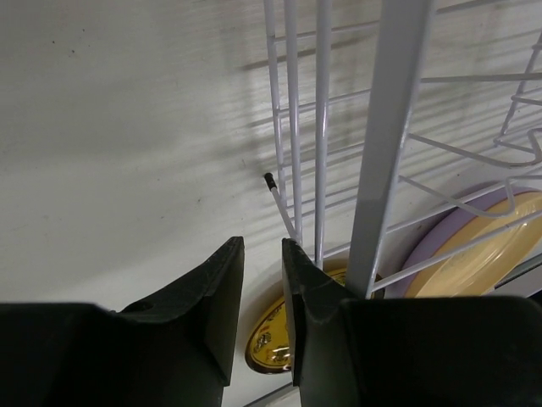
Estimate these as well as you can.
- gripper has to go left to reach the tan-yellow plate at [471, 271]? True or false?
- false
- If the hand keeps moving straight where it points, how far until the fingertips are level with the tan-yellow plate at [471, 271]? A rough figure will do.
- approx. 5 in
